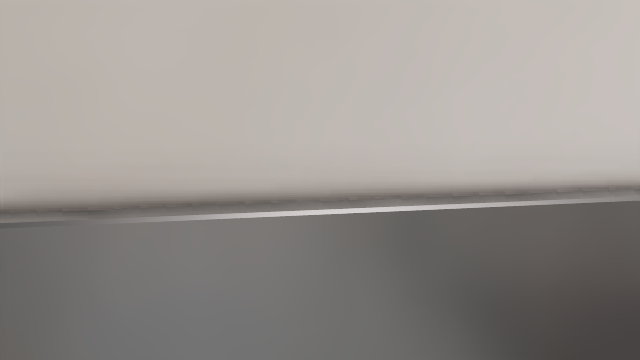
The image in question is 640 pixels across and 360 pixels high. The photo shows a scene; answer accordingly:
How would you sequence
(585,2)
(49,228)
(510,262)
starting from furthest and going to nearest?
(510,262), (585,2), (49,228)

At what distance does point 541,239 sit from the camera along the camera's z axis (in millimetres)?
249

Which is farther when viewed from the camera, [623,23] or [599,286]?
[599,286]

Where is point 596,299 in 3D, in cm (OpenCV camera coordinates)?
(14.1, 6.1, 26.9)

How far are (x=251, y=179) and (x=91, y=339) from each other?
92mm

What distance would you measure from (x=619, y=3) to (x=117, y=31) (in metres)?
0.208

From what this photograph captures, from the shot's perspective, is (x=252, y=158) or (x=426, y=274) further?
(x=426, y=274)

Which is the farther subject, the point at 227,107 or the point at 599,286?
the point at 599,286

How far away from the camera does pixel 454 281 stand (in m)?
0.246

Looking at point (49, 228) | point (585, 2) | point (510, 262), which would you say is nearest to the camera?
point (49, 228)

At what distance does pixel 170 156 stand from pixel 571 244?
7.46 inches

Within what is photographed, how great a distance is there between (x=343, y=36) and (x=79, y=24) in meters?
0.097

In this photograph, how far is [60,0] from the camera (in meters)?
0.183

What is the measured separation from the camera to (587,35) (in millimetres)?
232

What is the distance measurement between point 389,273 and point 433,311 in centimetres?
3.3

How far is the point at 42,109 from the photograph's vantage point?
0.635 feet

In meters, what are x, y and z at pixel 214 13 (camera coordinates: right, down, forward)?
(-0.039, -0.061, 0.195)

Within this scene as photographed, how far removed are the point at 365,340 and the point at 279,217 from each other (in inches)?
3.02

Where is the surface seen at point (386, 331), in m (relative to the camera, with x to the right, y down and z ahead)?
(0.031, 0.071, 0.247)

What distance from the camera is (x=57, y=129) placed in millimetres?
197

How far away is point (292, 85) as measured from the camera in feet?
0.691

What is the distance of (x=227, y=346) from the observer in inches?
9.08

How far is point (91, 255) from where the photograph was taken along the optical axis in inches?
8.01
